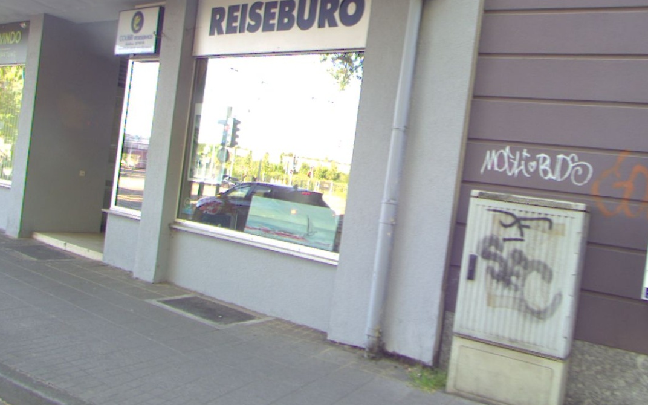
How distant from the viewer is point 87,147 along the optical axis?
959 centimetres

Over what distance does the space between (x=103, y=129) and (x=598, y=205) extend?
7986 mm

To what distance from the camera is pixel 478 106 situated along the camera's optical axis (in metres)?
4.40

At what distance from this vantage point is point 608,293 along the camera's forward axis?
3876 millimetres

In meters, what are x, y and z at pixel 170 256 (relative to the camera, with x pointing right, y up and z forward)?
(-1.72, -0.59, 6.85)

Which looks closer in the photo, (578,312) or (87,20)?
(578,312)

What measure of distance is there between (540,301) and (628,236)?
74cm

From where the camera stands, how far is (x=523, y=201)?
387 cm

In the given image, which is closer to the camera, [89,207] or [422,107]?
[422,107]

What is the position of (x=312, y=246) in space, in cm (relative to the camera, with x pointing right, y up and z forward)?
(-10, -41, 571)

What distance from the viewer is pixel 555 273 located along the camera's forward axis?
376 centimetres

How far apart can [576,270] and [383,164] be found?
1.76 meters

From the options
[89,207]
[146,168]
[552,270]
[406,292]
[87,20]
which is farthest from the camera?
[89,207]

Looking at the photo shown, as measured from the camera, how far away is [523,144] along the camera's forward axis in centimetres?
423

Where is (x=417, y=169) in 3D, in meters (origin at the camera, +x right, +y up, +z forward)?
(0.74, 0.25, 4.61)

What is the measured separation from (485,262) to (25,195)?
24.2ft

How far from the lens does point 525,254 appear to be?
3.86 m

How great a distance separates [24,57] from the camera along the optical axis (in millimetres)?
9624

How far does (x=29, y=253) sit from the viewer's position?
806cm

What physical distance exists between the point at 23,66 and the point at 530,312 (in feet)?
29.1

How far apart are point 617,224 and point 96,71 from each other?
818 cm

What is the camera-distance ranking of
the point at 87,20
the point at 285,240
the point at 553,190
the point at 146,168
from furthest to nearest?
the point at 87,20, the point at 146,168, the point at 285,240, the point at 553,190

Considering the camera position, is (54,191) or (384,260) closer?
(384,260)
